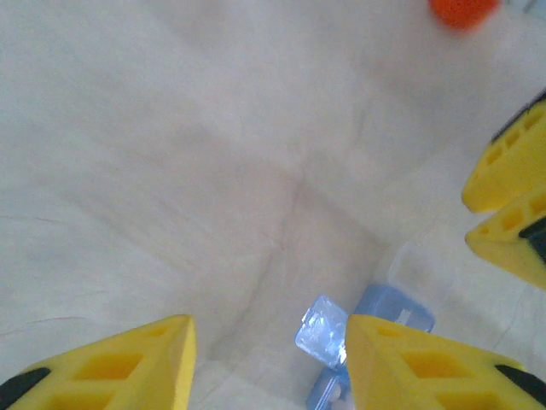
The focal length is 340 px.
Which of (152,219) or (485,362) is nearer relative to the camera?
(485,362)

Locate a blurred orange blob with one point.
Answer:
(461, 11)

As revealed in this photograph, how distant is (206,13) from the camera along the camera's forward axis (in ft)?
0.76

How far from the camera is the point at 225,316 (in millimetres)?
196

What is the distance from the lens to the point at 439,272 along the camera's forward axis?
228mm

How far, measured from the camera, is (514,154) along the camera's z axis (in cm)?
16.6

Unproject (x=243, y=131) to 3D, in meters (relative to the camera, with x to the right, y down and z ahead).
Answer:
(-0.016, -0.049, 0.220)

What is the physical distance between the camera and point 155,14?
0.22 meters

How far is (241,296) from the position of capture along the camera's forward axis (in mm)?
200

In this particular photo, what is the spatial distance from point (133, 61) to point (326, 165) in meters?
0.14

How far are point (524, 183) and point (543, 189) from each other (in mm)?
43

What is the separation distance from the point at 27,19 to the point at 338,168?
0.716ft

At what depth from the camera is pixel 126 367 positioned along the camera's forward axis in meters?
0.07

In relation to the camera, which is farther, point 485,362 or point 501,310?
point 501,310

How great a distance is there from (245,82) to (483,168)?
15.5 centimetres

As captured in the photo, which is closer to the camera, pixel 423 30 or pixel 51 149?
pixel 51 149

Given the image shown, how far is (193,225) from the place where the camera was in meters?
0.20

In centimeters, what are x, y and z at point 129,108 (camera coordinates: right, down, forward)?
(-8.7, -6.1, 20.9)
